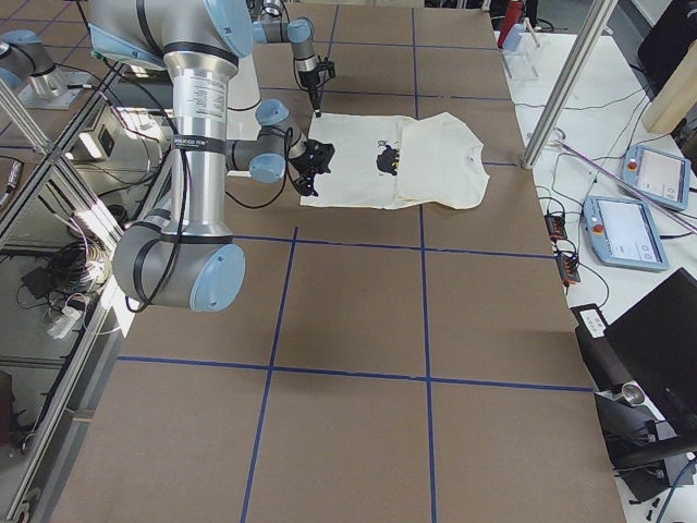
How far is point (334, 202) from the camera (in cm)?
133.5
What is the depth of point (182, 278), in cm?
63.8
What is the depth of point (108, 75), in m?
1.841
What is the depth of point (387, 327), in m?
1.088
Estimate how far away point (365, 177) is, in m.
1.409
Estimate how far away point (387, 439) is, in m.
0.929
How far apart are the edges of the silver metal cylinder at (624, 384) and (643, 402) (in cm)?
6.5
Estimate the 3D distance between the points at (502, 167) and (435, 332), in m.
0.718
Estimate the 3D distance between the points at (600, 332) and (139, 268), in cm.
113.8
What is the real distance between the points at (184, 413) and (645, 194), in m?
1.657
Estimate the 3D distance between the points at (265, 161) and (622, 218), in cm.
126.0
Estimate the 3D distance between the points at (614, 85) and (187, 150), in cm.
211.7
